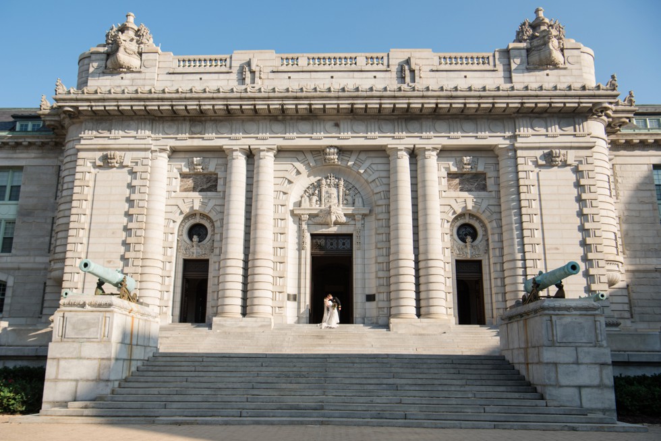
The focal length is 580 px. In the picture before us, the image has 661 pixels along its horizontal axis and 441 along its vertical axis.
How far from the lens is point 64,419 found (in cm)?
1761

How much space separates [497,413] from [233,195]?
62.3 feet

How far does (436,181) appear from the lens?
31.8m

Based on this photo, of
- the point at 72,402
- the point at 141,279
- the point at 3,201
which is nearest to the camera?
the point at 72,402

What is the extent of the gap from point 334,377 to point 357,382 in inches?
36.4

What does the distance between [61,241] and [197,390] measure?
1710 cm

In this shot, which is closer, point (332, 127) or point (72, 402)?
point (72, 402)

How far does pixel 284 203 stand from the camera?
106 feet

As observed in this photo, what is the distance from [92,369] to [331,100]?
18585 millimetres

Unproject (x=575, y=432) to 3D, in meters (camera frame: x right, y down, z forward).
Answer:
(6.85, 5.95, 16.34)

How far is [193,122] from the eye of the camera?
3284 centimetres

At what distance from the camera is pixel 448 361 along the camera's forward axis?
22062 mm

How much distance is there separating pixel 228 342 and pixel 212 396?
8095 millimetres

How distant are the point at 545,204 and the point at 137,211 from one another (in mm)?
21870

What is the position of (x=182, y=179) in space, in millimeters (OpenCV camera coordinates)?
(-8410, -2356, 33125)

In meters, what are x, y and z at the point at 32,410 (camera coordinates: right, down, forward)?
(-10.48, 6.67, 20.48)

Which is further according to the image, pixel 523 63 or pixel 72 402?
pixel 523 63

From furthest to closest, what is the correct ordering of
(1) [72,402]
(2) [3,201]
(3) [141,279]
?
(2) [3,201]
(3) [141,279]
(1) [72,402]

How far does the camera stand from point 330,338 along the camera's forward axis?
27.1 metres

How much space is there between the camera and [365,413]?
17453mm

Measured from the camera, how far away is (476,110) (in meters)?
31.9

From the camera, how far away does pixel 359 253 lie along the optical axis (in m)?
32.2
